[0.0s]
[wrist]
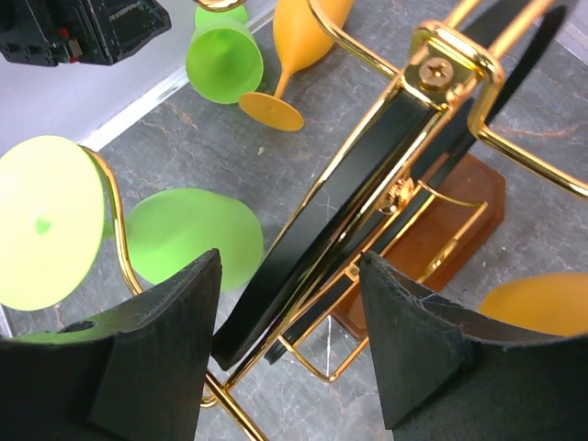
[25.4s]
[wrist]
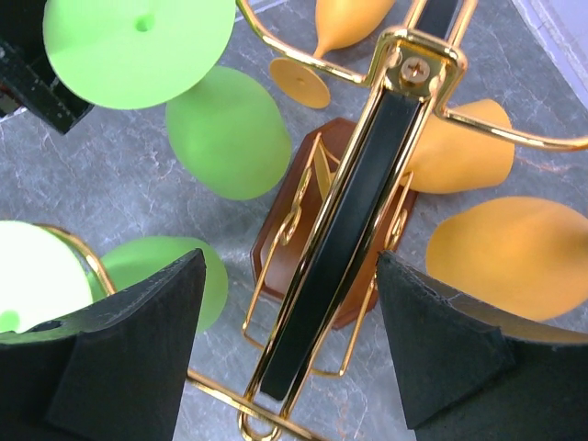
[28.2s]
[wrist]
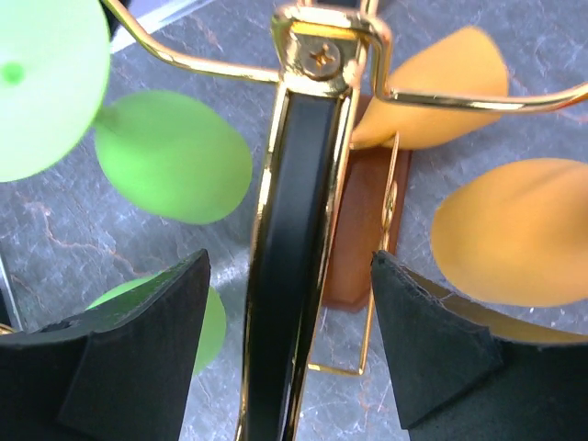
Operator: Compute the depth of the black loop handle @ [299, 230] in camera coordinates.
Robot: Roughly 11.2 cm
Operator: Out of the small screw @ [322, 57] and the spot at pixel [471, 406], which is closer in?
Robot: The spot at pixel [471, 406]
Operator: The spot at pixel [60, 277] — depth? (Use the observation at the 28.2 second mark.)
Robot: Roughly 39.1 cm
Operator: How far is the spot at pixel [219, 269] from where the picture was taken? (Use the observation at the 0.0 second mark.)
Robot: Roughly 14.2 cm
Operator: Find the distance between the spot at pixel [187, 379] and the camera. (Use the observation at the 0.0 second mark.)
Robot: Roughly 10.1 cm
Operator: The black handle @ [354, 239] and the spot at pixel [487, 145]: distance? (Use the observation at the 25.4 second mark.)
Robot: Roughly 26.3 cm
